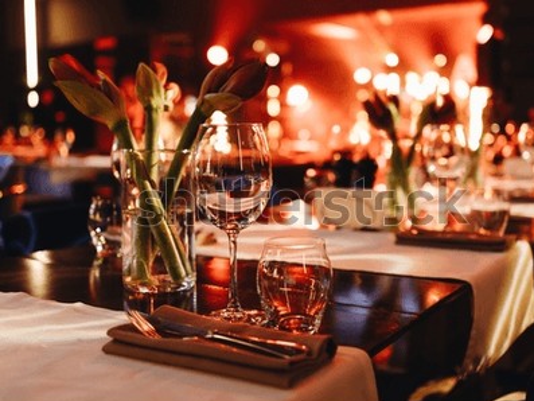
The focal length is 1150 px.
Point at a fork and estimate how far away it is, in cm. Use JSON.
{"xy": [222, 338], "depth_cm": 113.0}
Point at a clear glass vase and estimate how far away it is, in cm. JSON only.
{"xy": [158, 229], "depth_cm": 138.4}
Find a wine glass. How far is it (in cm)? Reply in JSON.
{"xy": [233, 191], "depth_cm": 133.2}
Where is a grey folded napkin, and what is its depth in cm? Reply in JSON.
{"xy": [223, 351], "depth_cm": 109.7}
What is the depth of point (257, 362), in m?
1.08
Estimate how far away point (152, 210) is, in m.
1.39
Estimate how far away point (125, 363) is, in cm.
112.9
